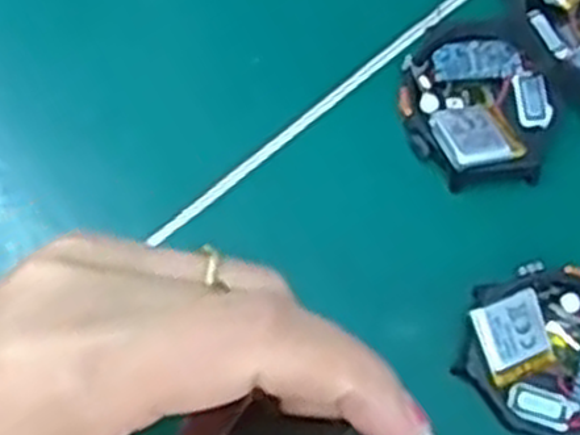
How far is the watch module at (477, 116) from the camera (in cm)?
31.3
